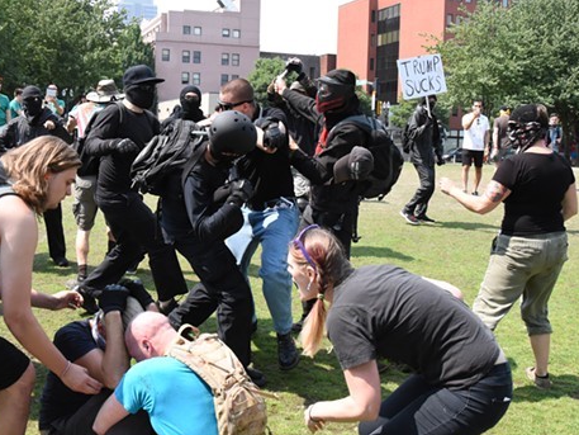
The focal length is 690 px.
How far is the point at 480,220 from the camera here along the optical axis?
14.2 metres

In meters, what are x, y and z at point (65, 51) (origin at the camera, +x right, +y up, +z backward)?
(-14.38, 10.65, -43.53)

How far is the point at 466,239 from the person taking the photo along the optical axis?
11750 mm

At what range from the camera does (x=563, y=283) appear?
29.3ft

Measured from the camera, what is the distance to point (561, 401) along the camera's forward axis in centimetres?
519

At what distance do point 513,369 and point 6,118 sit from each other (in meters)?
12.0

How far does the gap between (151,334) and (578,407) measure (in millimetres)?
3322

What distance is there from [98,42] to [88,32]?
92 centimetres

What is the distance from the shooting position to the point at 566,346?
6.44 meters

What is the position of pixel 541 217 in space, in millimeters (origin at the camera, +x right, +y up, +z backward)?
(1831, 0, -5178)

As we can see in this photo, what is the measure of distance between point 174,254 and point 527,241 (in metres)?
3.19

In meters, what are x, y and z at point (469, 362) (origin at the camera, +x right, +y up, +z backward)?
(0.78, -0.63, -3.09)

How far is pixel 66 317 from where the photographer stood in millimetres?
6505

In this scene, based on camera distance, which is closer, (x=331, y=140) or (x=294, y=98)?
(x=331, y=140)

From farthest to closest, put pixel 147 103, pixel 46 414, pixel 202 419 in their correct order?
pixel 147 103
pixel 46 414
pixel 202 419

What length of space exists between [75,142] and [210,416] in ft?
26.6

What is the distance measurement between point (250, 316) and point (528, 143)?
2.40 metres

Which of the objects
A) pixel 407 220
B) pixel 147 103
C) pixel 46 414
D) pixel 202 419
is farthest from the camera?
pixel 407 220

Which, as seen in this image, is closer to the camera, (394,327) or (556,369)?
(394,327)

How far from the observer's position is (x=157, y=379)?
9.40ft

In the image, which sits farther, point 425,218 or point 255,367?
point 425,218

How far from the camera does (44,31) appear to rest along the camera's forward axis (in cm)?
4253

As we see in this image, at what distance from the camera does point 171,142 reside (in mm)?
5215
